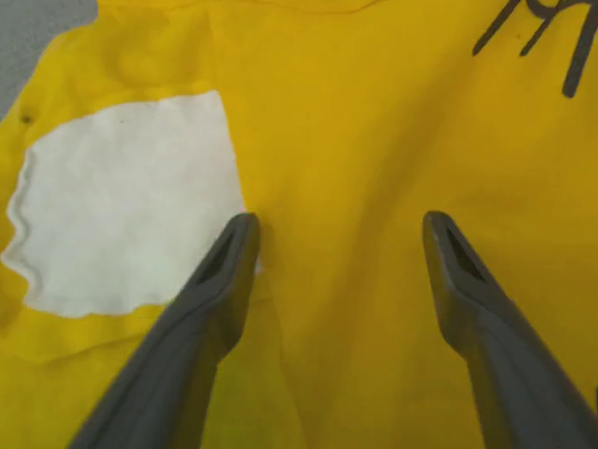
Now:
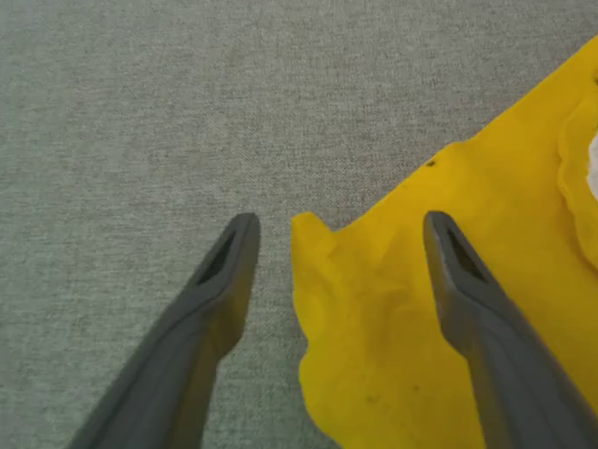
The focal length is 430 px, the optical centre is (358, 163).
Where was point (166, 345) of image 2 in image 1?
on the gripper
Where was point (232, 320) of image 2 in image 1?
on the gripper
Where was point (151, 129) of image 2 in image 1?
out of view
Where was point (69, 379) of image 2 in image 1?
out of view
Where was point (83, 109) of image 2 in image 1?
out of view
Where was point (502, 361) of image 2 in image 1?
on the gripper
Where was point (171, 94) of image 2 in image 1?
out of view
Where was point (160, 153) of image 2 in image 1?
out of view
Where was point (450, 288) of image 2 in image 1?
on the gripper
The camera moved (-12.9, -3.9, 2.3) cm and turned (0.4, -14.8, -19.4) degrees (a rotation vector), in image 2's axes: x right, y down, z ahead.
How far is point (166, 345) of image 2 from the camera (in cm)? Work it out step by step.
Match in image 1: it moves with the camera, so can't triangulate
Estimated depth: about 7.1 cm
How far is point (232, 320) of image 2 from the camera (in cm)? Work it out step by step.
Match in image 1: it moves with the camera, so can't triangulate
Estimated depth: about 8.6 cm
